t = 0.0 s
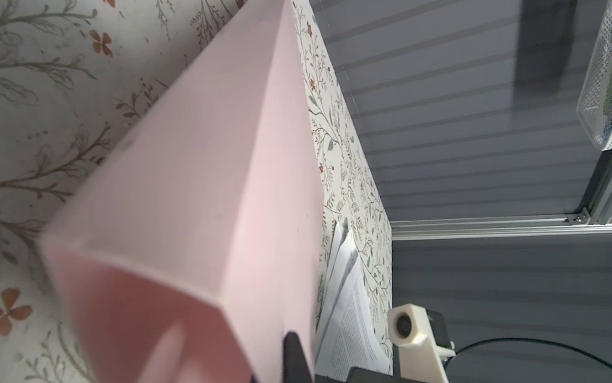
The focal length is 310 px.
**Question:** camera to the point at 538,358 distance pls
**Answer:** Approx. 703 millimeters

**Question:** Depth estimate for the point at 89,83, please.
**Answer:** Approx. 133 millimeters

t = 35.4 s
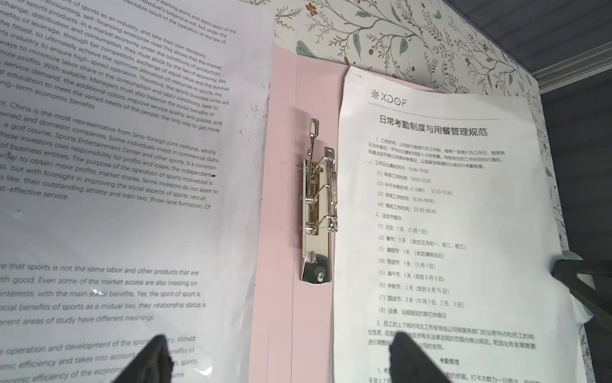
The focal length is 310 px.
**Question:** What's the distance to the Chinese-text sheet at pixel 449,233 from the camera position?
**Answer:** Approx. 330 millimeters

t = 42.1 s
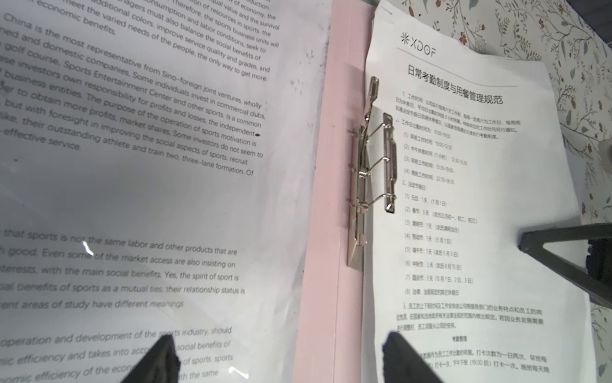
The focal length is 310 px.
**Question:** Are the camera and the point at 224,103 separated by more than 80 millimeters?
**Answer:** Yes

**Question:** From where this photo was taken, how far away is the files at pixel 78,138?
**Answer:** Approx. 131 millimeters

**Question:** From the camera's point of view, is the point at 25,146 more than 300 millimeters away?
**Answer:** No

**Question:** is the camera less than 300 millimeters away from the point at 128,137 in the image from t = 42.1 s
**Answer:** Yes

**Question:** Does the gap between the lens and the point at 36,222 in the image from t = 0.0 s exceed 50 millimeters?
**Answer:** Yes

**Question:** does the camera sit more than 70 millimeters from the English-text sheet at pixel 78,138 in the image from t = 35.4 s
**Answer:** Yes

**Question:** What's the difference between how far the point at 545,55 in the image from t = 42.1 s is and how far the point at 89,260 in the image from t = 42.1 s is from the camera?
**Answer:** Approx. 333 millimeters

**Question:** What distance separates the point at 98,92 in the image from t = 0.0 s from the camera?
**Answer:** Approx. 137 millimeters

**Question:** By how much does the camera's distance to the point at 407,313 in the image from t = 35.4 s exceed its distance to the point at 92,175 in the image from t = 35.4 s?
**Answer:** Approx. 123 millimeters

